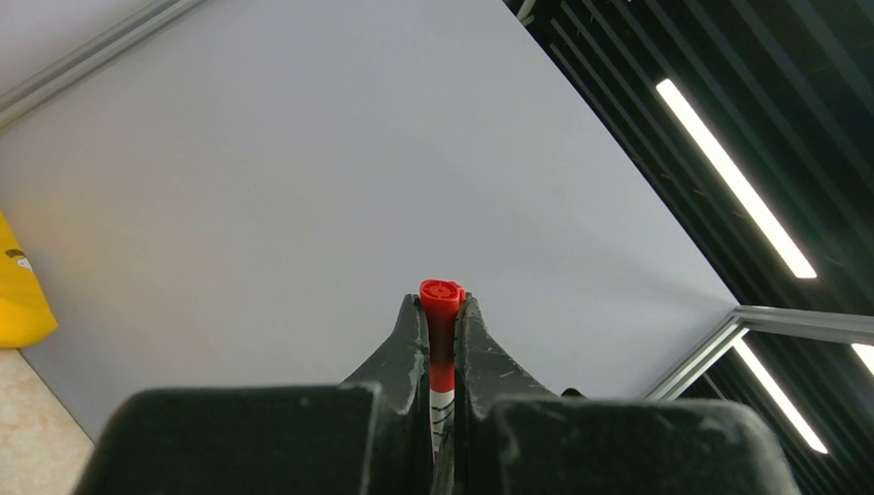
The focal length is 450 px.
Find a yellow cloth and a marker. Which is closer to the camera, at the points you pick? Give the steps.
Yellow cloth: at (28, 324), depth ~ 60.3 cm
Marker: at (441, 294), depth ~ 13.8 cm
Depths: 13.8 < 60.3
Closer to the camera: marker
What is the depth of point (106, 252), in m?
0.698
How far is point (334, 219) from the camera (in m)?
0.741
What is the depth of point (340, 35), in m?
0.759
